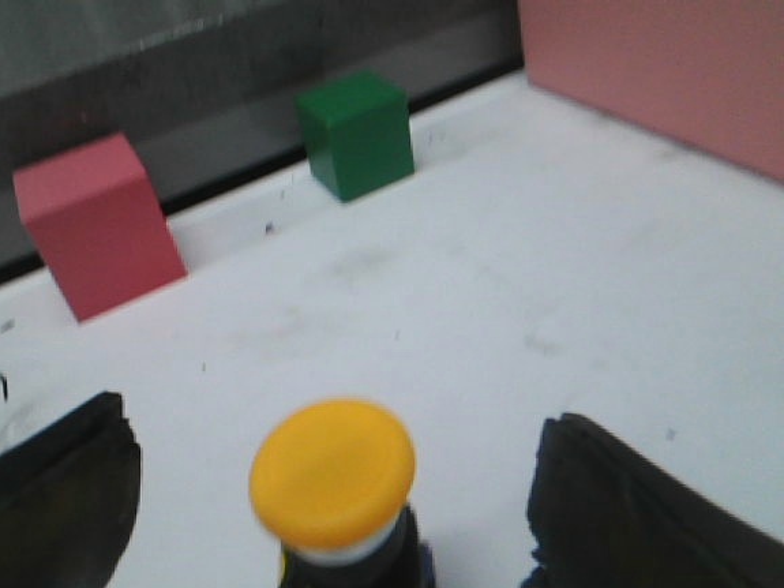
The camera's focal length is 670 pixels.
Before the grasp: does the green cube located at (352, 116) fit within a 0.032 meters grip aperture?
No
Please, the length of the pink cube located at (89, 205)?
Approximately 0.085 meters
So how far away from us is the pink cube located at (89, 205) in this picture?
Approximately 0.314 meters
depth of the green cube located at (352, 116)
Approximately 0.356 meters
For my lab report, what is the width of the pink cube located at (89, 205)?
Approximately 0.058 meters
